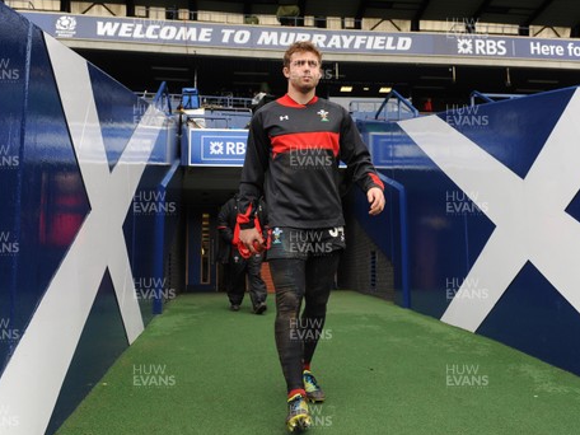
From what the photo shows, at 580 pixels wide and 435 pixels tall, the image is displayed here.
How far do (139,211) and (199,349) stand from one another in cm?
144

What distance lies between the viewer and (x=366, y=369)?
353cm

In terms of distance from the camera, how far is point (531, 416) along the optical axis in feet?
8.39

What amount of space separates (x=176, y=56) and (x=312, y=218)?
14.7m

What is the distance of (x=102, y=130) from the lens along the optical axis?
3.35m

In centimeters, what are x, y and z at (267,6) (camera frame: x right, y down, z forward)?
(-85, -816, 1952)

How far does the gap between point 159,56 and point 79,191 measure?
14.3 m

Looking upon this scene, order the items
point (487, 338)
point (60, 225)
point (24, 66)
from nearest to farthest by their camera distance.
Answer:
point (24, 66)
point (60, 225)
point (487, 338)

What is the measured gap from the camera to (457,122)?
514 cm

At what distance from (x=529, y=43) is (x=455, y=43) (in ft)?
8.20

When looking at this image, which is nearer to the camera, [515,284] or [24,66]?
[24,66]

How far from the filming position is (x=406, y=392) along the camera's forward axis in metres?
2.97

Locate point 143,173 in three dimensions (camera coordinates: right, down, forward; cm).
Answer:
(-144, -43, 504)

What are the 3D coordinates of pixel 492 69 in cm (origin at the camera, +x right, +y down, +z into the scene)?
(681, -498, 1646)

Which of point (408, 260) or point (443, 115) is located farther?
point (408, 260)

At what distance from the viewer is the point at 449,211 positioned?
17.3ft

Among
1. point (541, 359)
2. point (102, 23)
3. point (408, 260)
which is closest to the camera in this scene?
point (541, 359)

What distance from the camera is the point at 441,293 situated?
5.47 metres

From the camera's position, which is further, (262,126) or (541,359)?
(541,359)

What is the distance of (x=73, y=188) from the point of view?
2.72m

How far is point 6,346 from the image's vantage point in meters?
1.91

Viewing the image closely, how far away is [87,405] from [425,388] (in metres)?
1.94

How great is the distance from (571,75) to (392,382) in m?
18.1
